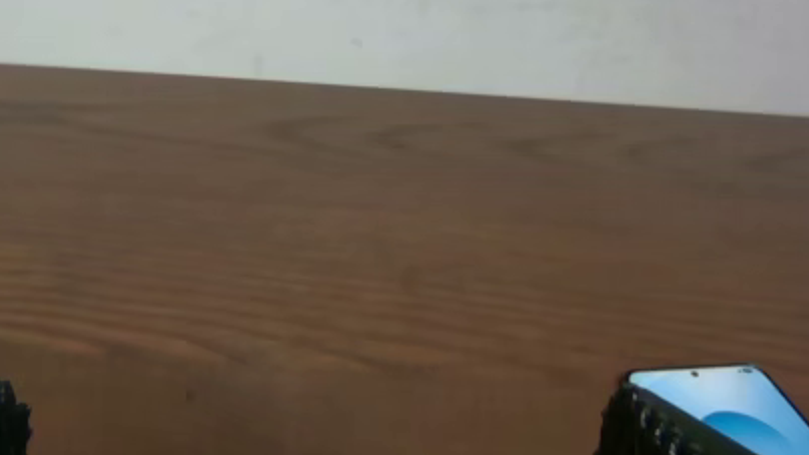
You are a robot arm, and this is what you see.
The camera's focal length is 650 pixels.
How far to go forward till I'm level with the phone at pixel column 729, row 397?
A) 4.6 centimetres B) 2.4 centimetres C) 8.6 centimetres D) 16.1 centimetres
D)

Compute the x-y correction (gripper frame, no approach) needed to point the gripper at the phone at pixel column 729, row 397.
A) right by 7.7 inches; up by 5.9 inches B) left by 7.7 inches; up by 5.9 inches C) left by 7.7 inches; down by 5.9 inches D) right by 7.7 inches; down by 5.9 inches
D)

